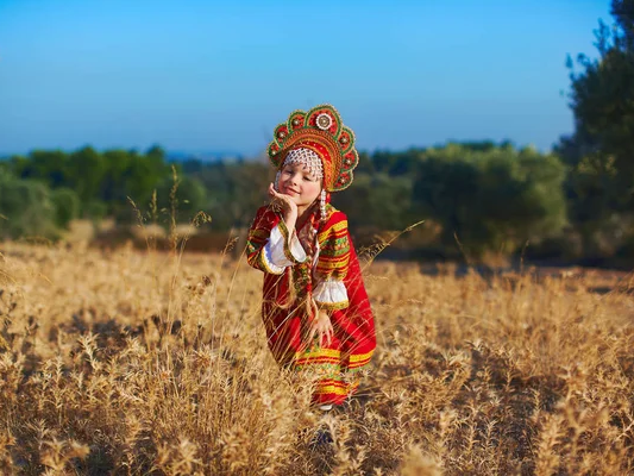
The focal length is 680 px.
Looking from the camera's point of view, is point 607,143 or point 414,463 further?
point 607,143

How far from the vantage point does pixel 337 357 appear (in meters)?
3.49

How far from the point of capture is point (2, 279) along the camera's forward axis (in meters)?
4.32

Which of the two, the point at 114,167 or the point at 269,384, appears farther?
the point at 114,167

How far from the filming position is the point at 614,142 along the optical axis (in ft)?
26.2

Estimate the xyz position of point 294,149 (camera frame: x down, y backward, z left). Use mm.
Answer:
(-446, -3403, 114)

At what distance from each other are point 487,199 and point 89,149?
19412 millimetres

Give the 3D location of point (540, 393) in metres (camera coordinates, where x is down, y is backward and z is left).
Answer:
(0.97, -4.27, -1.40)

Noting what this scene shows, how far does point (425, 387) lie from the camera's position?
3795mm

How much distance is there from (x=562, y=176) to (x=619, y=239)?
9.27 ft

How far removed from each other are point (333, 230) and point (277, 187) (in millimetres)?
368

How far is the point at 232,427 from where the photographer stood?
9.08 feet

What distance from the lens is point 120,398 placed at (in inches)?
126

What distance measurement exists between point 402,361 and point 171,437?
5.26 feet

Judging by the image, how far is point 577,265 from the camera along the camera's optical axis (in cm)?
1469

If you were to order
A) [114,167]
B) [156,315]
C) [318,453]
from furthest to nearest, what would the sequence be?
1. [114,167]
2. [156,315]
3. [318,453]

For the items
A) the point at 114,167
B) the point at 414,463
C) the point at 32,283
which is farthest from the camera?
the point at 114,167

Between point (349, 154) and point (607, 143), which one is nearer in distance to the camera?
point (349, 154)

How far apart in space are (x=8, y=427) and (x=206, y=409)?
1.12 m

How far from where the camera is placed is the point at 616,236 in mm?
17005

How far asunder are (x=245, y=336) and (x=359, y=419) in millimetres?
793

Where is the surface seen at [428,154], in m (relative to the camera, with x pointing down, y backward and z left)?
(-2.69, -21.73, -3.58)

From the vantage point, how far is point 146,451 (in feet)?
10.4
